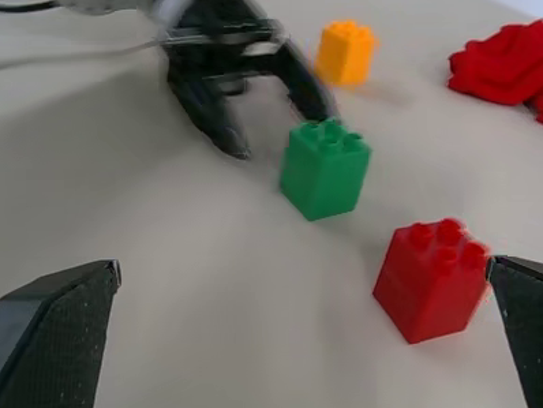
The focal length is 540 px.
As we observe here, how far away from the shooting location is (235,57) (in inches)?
13.35

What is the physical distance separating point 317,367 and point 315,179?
0.099 metres

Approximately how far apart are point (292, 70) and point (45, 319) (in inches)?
11.43

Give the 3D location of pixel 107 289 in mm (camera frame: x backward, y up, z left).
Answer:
(-96, -15, 29)

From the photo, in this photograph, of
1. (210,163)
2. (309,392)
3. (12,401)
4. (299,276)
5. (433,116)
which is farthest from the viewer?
(433,116)

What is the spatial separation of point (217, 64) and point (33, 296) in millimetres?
281

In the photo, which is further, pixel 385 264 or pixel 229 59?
pixel 229 59

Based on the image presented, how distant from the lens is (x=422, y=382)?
0.199 metres

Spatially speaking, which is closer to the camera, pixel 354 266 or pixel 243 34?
pixel 354 266

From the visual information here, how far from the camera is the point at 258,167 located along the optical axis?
0.313 meters

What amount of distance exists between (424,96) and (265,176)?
0.210 metres

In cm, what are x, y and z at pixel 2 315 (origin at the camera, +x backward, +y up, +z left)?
(-6.9, -1.4, 3.5)

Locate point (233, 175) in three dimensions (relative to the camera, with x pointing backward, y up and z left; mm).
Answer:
(-303, 16, 21)

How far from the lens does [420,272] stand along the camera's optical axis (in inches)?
7.95

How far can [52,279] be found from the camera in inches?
3.19

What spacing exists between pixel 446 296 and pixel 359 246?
2.73 inches

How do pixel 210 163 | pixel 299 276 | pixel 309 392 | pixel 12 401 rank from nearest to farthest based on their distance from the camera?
pixel 12 401 < pixel 309 392 < pixel 299 276 < pixel 210 163

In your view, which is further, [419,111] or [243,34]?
[419,111]

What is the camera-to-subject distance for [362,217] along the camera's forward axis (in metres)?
0.286

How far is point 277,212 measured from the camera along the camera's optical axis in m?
0.280

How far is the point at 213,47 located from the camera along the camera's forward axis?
32.6 cm

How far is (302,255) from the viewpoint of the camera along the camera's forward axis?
25.4cm

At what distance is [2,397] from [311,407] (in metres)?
0.142
